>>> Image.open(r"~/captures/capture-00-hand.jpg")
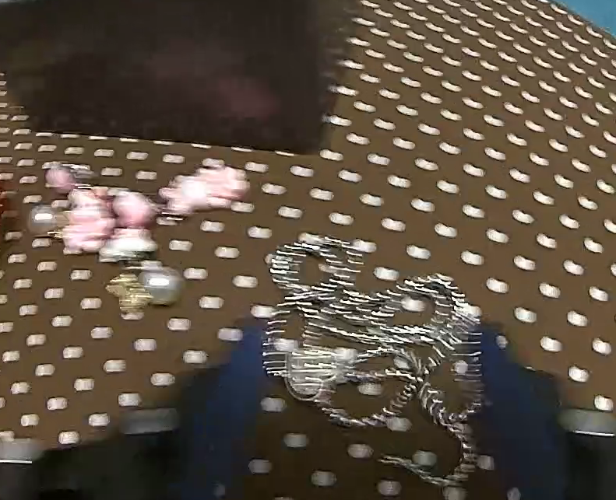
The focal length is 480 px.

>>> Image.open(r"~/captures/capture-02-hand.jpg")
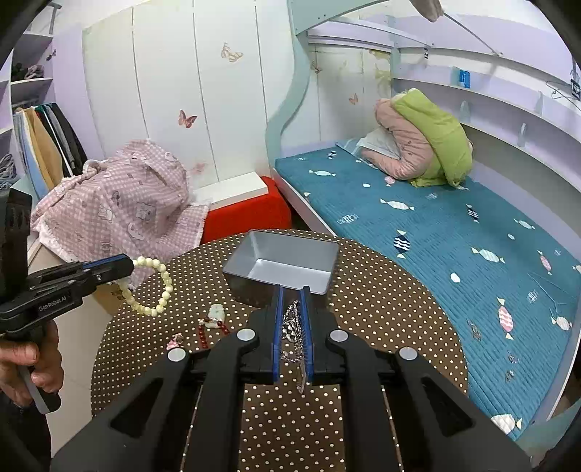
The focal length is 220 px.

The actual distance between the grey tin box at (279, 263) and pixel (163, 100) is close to 52.9 in.
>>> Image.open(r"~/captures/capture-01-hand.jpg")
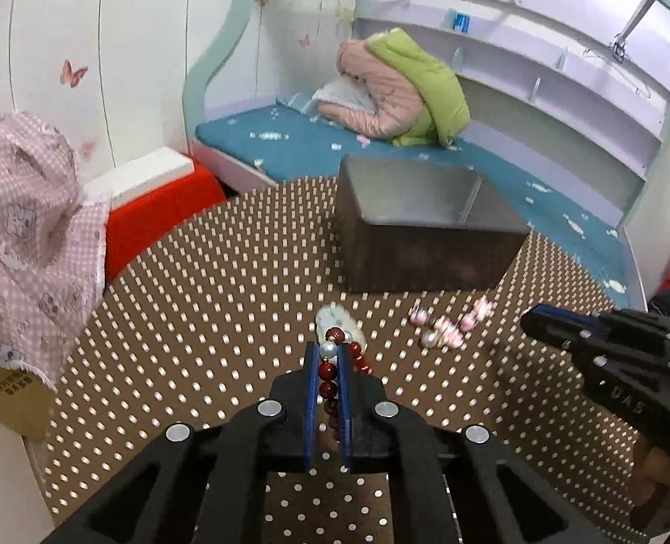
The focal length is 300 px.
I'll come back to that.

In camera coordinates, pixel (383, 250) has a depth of 7.5 in.
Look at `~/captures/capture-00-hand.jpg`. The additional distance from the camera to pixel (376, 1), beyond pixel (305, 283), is 2.9 in.
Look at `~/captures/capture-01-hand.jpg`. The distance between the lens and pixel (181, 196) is 39.8 in.
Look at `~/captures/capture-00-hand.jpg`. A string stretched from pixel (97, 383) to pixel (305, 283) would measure 2.9 in.
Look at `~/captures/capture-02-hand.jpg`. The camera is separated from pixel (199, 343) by 10.7 in.
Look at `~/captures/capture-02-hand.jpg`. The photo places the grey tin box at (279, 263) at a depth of 14.9 in.
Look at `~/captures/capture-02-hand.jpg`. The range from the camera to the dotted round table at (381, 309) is 11.4 in.
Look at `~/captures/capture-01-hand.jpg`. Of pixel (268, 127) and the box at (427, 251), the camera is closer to the box at (427, 251).
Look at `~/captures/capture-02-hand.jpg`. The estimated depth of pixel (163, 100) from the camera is 40.9 in.
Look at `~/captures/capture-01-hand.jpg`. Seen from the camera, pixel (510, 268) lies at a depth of 10.5 in.
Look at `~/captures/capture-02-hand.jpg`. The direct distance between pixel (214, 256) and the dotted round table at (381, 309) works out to 12.2 in.
